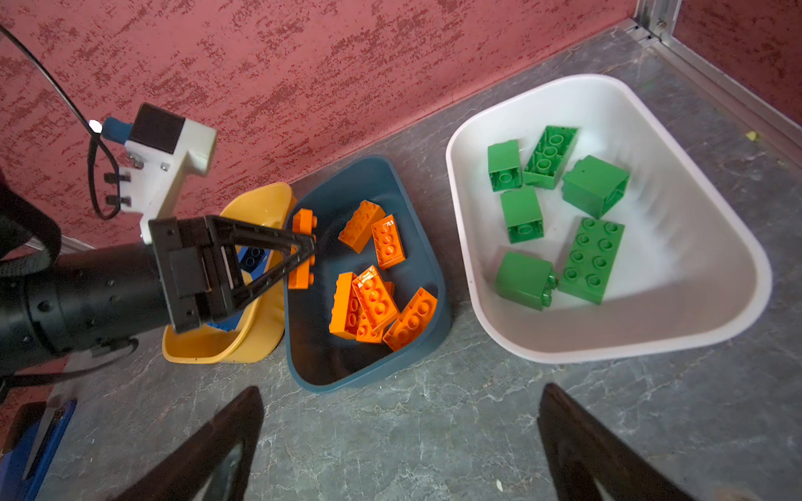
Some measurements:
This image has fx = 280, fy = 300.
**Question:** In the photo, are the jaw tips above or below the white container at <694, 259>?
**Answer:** Below

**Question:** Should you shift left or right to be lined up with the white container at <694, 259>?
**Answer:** Right

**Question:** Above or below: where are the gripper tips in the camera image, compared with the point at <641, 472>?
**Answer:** Above

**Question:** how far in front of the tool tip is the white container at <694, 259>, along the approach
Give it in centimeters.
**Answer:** About 11.2 centimeters

